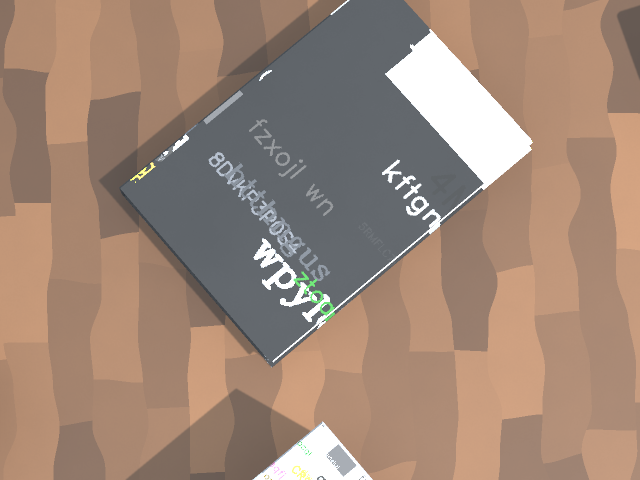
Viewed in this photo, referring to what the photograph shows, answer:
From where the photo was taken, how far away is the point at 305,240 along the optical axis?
133.8 cm

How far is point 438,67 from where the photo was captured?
53.43 inches

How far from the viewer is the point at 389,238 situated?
133.6cm

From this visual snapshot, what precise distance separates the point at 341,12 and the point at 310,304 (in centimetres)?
15.3

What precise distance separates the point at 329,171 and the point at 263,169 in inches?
1.31

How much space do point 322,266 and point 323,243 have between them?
0.012 metres

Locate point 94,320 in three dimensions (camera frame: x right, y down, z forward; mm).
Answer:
(-113, 40, 1346)

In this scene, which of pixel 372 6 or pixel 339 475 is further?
pixel 372 6

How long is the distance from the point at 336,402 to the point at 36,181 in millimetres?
191

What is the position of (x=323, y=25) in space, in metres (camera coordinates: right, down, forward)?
(0.002, -0.109, 1.364)

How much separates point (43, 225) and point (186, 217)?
0.075m

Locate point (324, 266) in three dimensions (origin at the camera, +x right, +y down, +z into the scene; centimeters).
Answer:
(0.2, 1.3, 133.4)

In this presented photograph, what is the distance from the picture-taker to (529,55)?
1372mm

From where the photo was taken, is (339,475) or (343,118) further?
(343,118)

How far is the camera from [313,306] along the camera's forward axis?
4.362 ft

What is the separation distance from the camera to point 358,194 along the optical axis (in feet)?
4.404

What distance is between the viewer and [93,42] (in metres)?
1.381

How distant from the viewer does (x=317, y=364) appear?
133.7cm

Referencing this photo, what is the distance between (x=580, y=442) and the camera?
4.339 feet

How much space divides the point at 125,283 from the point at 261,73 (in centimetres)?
12.7
